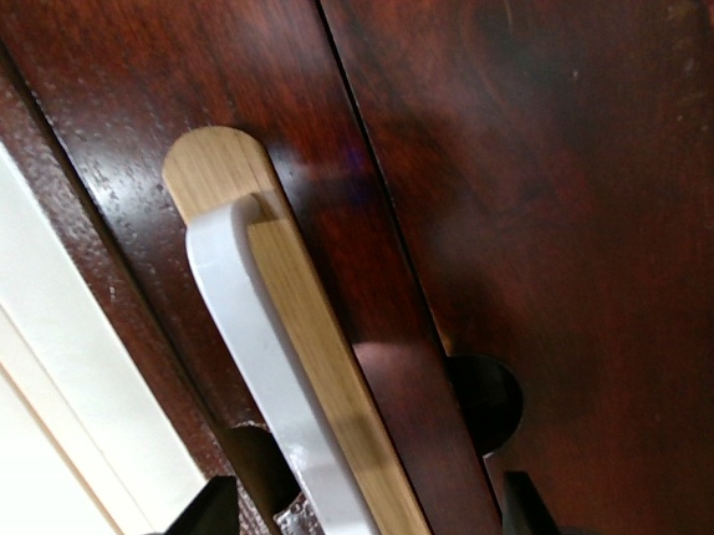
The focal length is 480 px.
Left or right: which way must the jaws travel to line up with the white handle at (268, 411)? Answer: left
